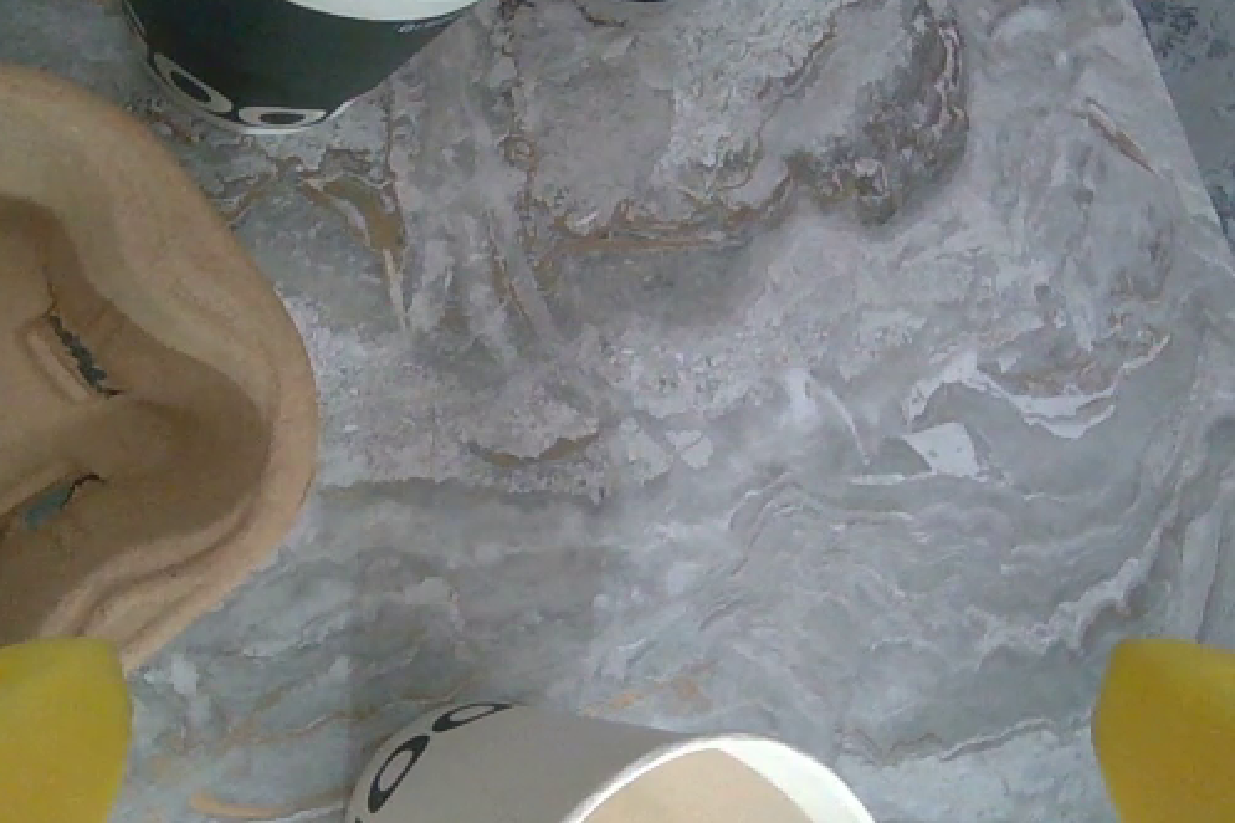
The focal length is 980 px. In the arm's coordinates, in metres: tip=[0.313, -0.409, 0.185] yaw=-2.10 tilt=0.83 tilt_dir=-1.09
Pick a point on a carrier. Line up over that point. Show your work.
Carrier: at (13, 401)
Going straight down, the gripper lands at: (268, 610)
Error right in the picture ≈ -0.057 m
Error up in the picture ≈ 0.043 m
Picture right, in the arm's axes = (cos(yaw), sin(yaw)) = (cos(-2.10), sin(-2.10)) = (-0.505, -0.863)
Picture up, in the arm's axes = (-sin(yaw), cos(yaw)) = (0.863, -0.505)
Move = error right · picture right + error up · picture up = -0.057 · (-0.505, -0.863) + 0.043 · (0.863, -0.505) = (0.066, 0.027) m
Target = tip + move = (0.313, -0.409) + (0.066, 0.027) = (0.379, -0.382) m
Length of the move = √(0.066² + 0.027²) = 0.071 m
Lined up before the move (within 0.02 m)? 0.071 ≥ 0.02, so no
